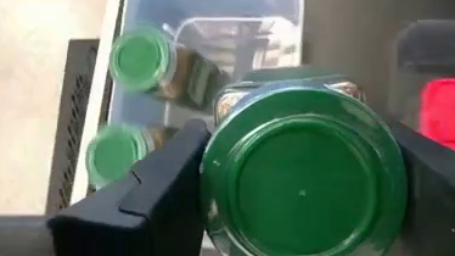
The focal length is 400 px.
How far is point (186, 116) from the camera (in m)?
0.36
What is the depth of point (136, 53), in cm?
26.0
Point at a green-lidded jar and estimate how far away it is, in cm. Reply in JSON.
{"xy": [304, 172], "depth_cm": 7.9}
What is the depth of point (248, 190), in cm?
8.0
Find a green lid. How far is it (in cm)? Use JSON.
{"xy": [139, 62], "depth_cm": 25.8}
